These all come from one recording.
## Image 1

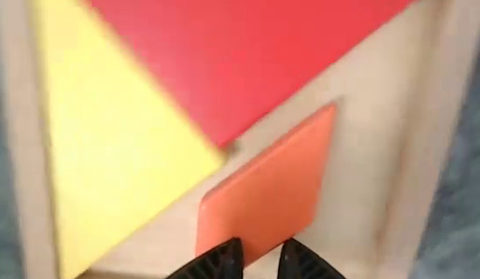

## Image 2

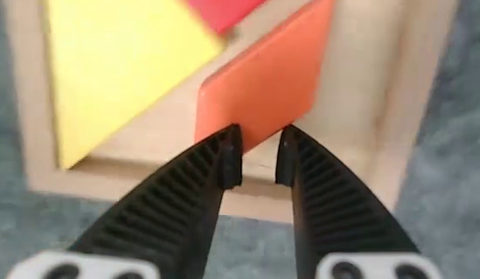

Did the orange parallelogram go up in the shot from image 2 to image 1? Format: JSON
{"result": "no"}
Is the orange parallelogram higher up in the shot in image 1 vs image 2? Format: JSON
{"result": "no"}
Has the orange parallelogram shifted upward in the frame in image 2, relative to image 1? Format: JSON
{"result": "yes"}
